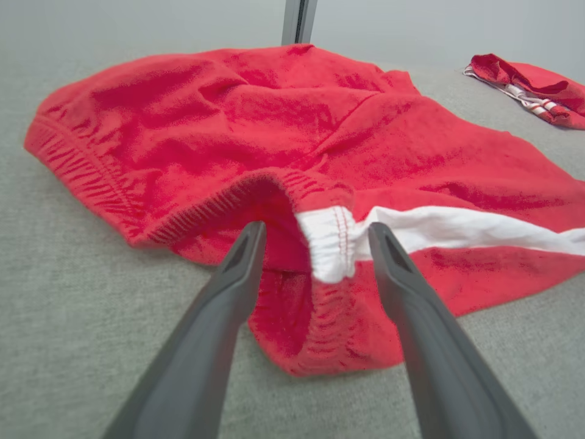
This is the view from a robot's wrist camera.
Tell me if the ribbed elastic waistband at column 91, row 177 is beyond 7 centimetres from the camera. yes
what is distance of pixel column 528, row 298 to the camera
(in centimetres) Maybe 15.9 centimetres.
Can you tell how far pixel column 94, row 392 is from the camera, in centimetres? 11.3 centimetres, roughly.
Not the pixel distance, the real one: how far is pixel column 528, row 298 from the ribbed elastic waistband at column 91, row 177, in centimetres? About 23.6 centimetres.
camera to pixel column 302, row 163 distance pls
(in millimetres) Estimated at 168 millimetres.
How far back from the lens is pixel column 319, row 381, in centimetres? About 12.2 centimetres from the camera.
